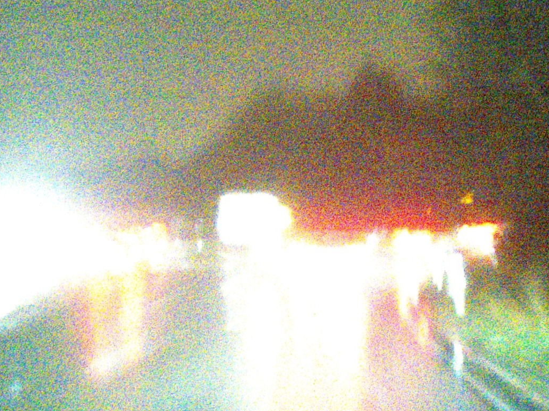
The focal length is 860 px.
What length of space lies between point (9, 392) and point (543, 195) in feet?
66.4

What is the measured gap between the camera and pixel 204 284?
137 feet

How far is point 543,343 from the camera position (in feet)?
38.9

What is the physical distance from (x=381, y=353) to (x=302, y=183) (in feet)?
102

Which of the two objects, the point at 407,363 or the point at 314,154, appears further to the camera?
the point at 314,154

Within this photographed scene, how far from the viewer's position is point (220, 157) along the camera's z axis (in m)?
42.0

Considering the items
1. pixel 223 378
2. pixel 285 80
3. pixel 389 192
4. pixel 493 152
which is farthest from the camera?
pixel 389 192

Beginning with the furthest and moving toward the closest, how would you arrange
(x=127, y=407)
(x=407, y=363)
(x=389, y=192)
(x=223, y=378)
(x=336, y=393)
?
1. (x=389, y=192)
2. (x=407, y=363)
3. (x=223, y=378)
4. (x=336, y=393)
5. (x=127, y=407)

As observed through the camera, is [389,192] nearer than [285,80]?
No

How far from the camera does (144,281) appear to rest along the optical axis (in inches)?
1226

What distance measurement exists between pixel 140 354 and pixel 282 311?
3111 centimetres

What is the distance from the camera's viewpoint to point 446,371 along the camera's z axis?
10.1m

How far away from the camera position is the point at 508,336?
1270 cm

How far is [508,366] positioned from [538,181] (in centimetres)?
1635

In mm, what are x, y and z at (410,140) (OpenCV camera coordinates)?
(10977, -4937, 68725)

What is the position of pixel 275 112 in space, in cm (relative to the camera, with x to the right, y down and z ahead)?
(7, -433, 4205)

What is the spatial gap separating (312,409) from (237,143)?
34828mm

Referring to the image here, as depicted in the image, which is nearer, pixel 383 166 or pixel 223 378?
pixel 223 378

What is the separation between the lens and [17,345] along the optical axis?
12167mm

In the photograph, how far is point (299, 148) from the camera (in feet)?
138

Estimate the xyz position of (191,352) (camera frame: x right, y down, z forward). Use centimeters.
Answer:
(-108, 183, 1111)

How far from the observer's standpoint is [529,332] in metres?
13.4

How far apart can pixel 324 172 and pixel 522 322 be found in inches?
1104
